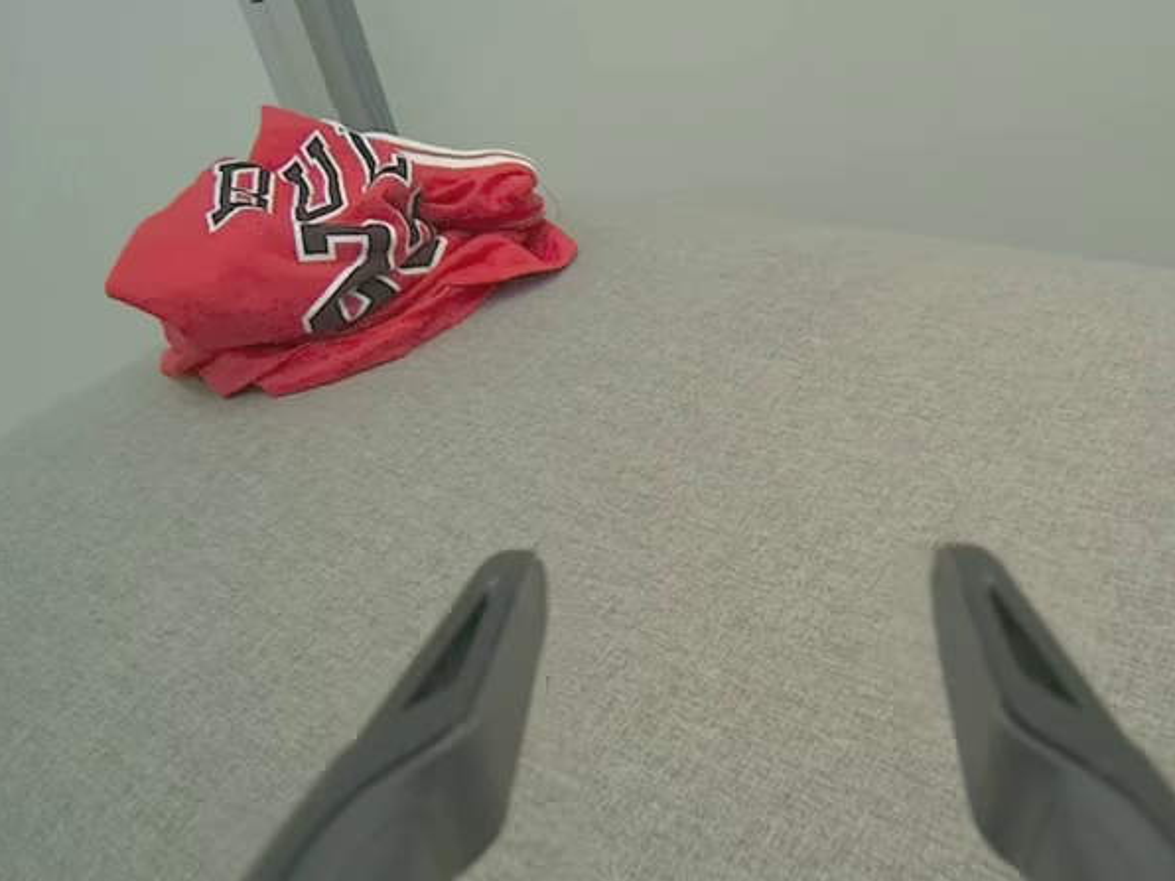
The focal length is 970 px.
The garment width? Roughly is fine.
roughly 167 mm
